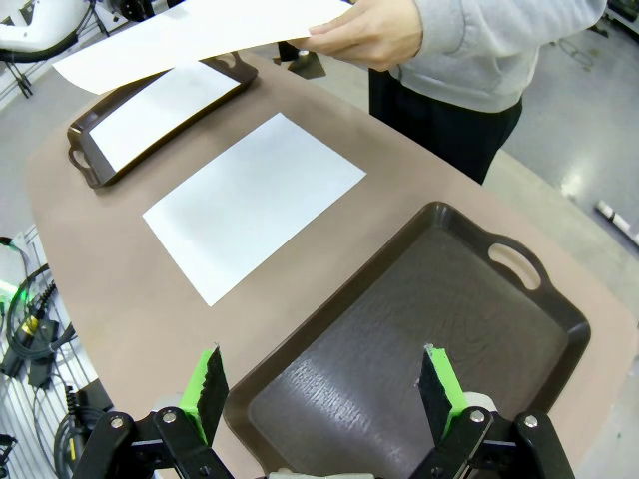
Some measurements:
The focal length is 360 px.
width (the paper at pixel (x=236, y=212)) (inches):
10
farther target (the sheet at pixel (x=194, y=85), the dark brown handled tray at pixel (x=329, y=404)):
sheet
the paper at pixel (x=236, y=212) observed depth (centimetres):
47
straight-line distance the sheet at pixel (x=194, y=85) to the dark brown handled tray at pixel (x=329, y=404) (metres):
0.59
